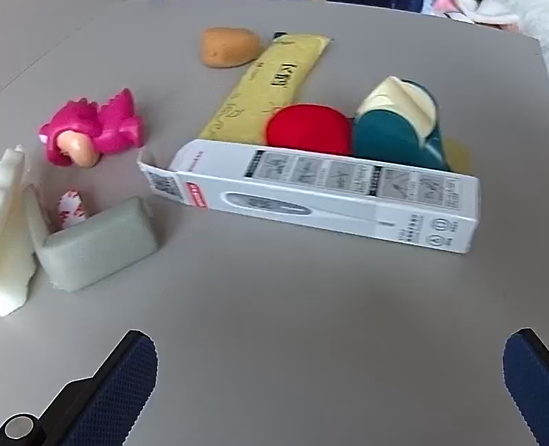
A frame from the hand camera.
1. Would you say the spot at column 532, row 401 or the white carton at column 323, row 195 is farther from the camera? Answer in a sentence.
The white carton at column 323, row 195 lies farther out.
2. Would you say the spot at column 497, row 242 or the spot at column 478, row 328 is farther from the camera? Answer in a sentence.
The spot at column 497, row 242 lies farther out.
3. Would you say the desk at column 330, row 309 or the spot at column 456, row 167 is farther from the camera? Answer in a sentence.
The spot at column 456, row 167 lies farther out.
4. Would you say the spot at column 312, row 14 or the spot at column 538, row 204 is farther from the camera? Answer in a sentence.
The spot at column 312, row 14 lies farther out.
